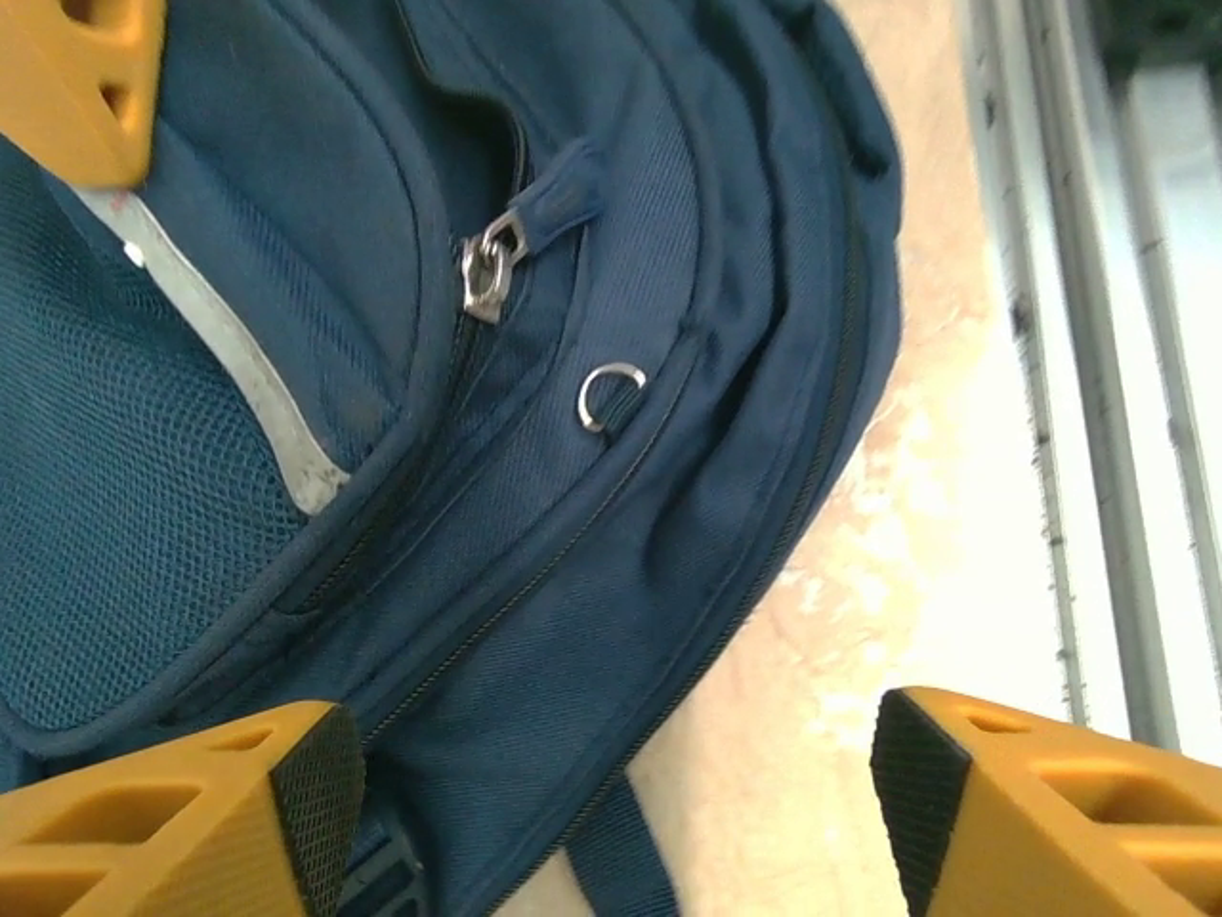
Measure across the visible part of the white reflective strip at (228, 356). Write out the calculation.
Physical size ≈ 6.1 cm
Edges: (112, 191), (329, 499)
Size in the image = sqrt((329 - 112)^2 + (499 - 191)^2) = 377 px
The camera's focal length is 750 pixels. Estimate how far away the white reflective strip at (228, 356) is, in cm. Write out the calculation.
Distance = focal length * physical size / size in the image = 750 * 6.1 / 377 = 12.1 cm
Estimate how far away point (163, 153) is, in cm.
12.0
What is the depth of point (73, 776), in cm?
7.2
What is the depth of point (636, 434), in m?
0.145
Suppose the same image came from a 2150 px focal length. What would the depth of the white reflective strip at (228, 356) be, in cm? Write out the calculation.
Distance = focal length * physical size / size in the image = 2150 * 6.1 / 377 = 34.8 cm
